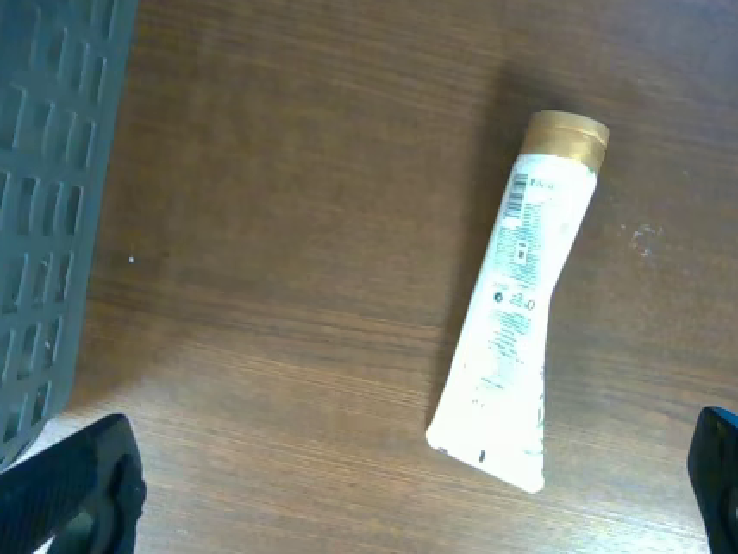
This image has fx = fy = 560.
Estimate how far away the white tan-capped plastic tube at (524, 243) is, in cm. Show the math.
Physical span ≈ 21.0 cm
Endpoints: (483, 469), (549, 113)
Span in the image = sqrt((549 - 483)^2 + (469 - 113)^2) = 362 px
Depth = focal length * physical span / span in the image = 560 * 21.0 / 362 = 32.5 cm
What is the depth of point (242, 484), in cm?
35.3
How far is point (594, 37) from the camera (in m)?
0.360
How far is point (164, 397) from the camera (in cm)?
35.2
